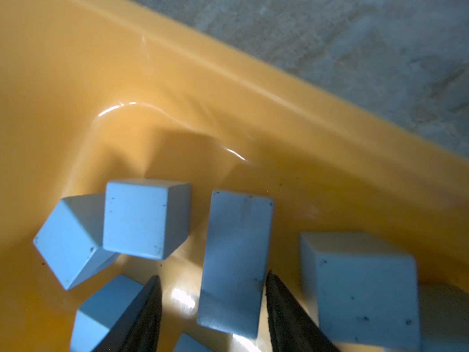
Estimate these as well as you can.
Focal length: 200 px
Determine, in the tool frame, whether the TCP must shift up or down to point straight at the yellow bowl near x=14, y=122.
up
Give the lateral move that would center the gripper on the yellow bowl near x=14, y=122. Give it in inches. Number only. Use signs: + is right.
-3.8
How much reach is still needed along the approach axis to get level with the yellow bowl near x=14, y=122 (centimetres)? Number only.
3.4
